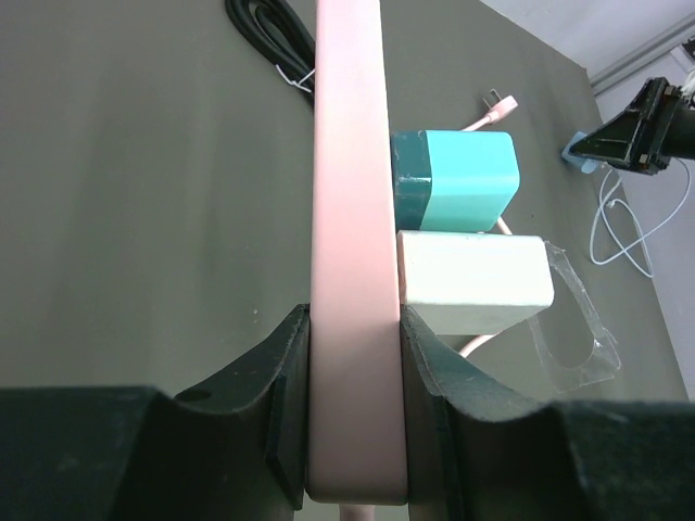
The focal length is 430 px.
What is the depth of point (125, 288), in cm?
24.4
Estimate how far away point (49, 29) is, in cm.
26.3
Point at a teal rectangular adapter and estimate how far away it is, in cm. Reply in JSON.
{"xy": [454, 176], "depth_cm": 14.7}
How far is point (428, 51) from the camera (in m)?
0.499
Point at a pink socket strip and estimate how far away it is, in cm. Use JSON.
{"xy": [358, 466], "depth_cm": 10.8}
